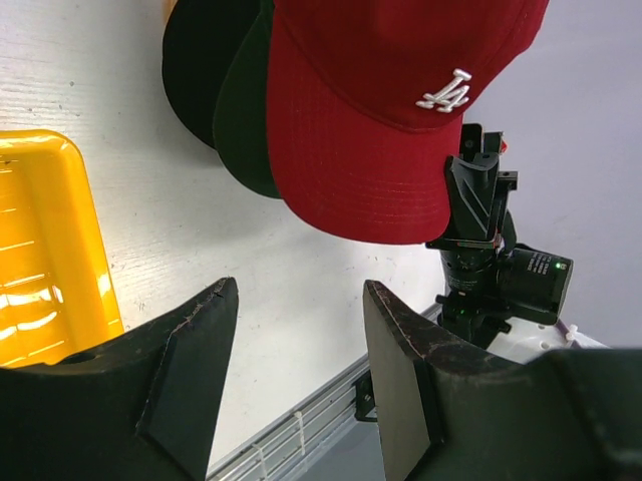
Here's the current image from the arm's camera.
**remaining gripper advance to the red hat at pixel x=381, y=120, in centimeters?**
12.8 cm.

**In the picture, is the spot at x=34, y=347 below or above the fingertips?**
In the picture, the spot at x=34, y=347 is below the fingertips.

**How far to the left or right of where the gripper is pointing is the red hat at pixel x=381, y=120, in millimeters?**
For the red hat at pixel x=381, y=120: 46 mm right.

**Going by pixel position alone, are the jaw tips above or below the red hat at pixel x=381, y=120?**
In the photo, the jaw tips are below the red hat at pixel x=381, y=120.

